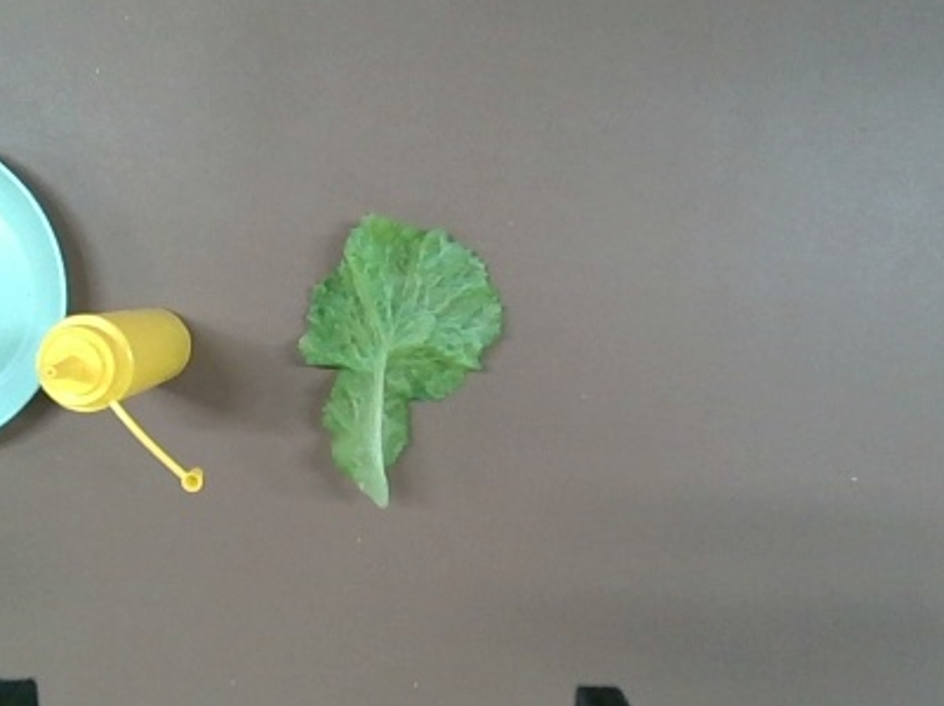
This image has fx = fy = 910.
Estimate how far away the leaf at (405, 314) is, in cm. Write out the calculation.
Actual size ≈ 13.9 cm
Edge pixels: (327, 427), (456, 241)
Size in pixels = √((456 - 327)² + (427 - 241)²) = 226 px
Distance from the camera = focal length × actual size / size in pixels = 910 × 13.9 / 226 = 56.0 cm
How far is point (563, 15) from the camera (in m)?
0.55
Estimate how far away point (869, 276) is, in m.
0.57
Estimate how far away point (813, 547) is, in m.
0.58
